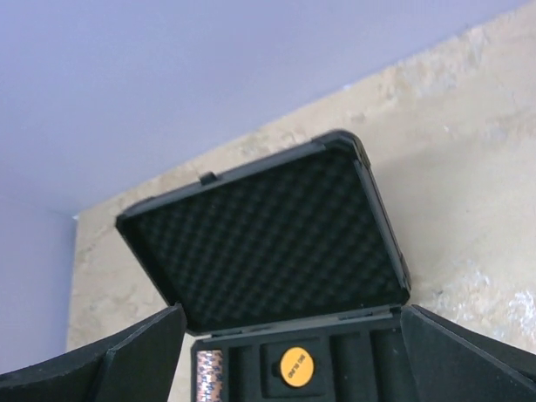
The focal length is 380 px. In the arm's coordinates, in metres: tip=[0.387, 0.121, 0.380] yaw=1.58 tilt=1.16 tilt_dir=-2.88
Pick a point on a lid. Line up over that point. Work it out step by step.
Lid: at (271, 235)
Going straight down, the gripper lands at: (447, 339)
Error right in the picture ~ -0.165 m
Error up in the picture ~ 0.121 m
Picture right, in the arm's axes = (cos(yaw), sin(yaw)) = (cos(1.58), sin(1.58)) = (-0.009, 1.000)
Picture up, in the arm's axes = (-sin(yaw), cos(yaw)) = (-1.000, -0.009)
Move = error right * picture right + error up * picture up = -0.165 * (-0.009, 1.000) + 0.121 * (-1.000, -0.009) = (-0.120, -0.166) m
Goal = tip + move = (0.387, 0.121) + (-0.120, -0.166) = (0.267, -0.045) m
Distance to move = sqrt((-0.120)**2 + (-0.166)**2) = 0.205 m
Lined up before moving (within 0.02 m)? 0.205 >= 0.02, so no
